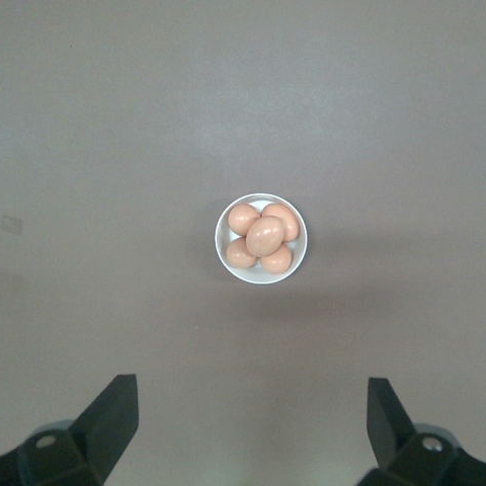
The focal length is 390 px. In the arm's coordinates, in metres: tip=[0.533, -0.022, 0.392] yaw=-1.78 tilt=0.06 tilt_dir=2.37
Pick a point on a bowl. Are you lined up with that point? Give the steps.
Bowl: at (255, 273)
Going straight down, the gripper lands at: (279, 246)
Error right in the picture ≈ -0.032 m
Error up in the picture ≈ -0.040 m
Picture right, in the arm's axes = (cos(yaw), sin(yaw)) = (cos(-1.78), sin(-1.78)) = (-0.208, -0.978)
Picture up, in the arm's axes = (-sin(yaw), cos(yaw)) = (0.978, -0.208)
Move = error right × picture right + error up × picture up = -0.032 × (-0.208, -0.978) + (-0.040) × (0.978, -0.208) = (-0.032, 0.040) m
Goal = tip + move = (0.533, -0.022) + (-0.032, 0.040) = (0.501, 0.018) m
Length of the move = √((-0.032)² + 0.040²) = 0.051 m
Lined up (within 0.02 m)? 0.051 ≥ 0.02, so no
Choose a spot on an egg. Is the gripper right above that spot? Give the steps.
Egg: at (264, 237)
Going straight down, the gripper lands at: (279, 246)
Error right in the picture ≈ -0.017 m
Error up in the picture ≈ 0.015 m
Picture right, in the arm's axes = (cos(yaw), sin(yaw)) = (cos(-1.78), sin(-1.78)) = (-0.208, -0.978)
Picture up, in the arm's axes = (-sin(yaw), cos(yaw)) = (0.978, -0.208)
Move = error right × picture right + error up × picture up = -0.017 × (-0.208, -0.978) + 0.015 × (0.978, -0.208) = (0.018, 0.014) m
Goal = tip + move = (0.533, -0.022) + (0.018, 0.014) = (0.551, -0.008) m
Length of the move = √(0.018² + 0.014²) = 0.023 m
Lined up (within 0.02 m)? 0.023 ≥ 0.02, so no
